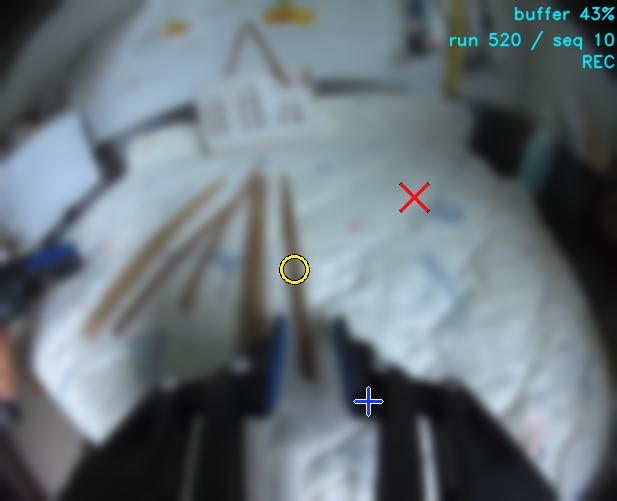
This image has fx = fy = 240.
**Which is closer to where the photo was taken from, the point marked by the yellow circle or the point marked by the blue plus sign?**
The point marked by the blue plus sign

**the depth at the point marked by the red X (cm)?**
About 22.6 cm

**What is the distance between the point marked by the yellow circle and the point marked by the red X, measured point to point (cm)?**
About 15.5 cm

